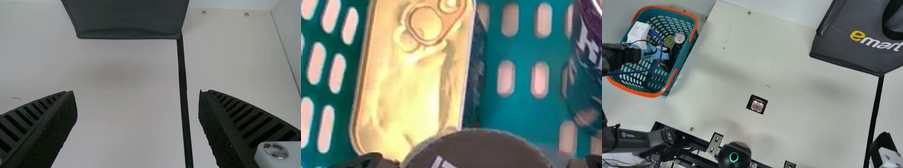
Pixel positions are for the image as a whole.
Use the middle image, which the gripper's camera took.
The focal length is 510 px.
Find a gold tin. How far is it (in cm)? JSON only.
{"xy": [412, 52], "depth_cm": 25.7}
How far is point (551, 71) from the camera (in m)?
0.30
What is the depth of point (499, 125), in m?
0.30
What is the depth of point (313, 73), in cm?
26.4
